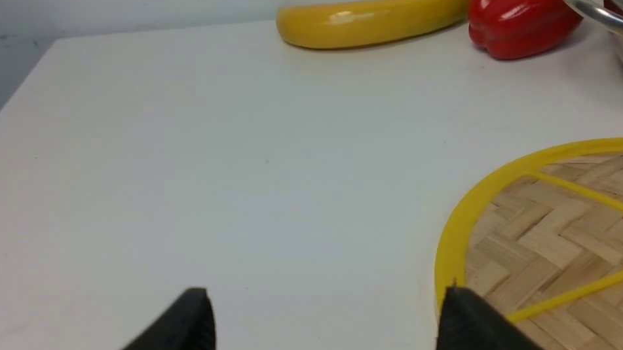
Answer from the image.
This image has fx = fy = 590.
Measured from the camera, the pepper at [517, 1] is 16.3 inches away.
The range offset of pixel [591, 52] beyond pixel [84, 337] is 6.2 inches.
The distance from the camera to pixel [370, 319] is 10.9 inches.
